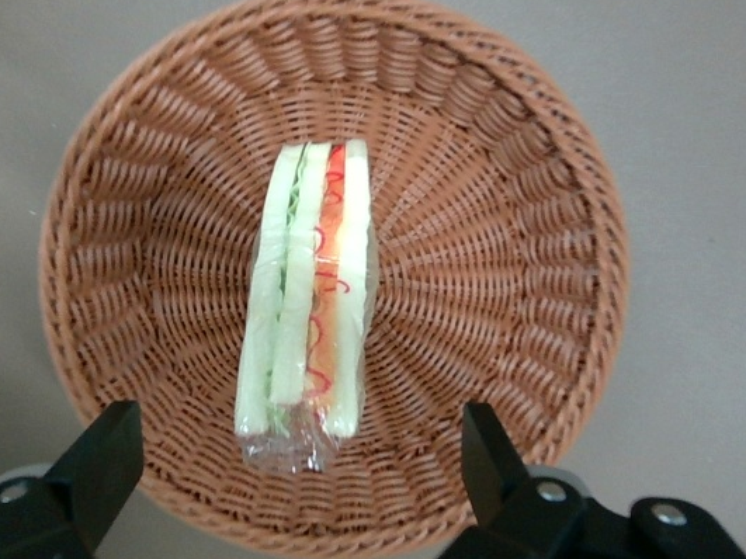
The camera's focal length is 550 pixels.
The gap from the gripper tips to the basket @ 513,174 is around 19.1 cm.
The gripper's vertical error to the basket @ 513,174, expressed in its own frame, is 6.2 cm up.
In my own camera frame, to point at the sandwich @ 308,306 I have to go up.
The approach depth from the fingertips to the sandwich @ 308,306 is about 6.5 cm.
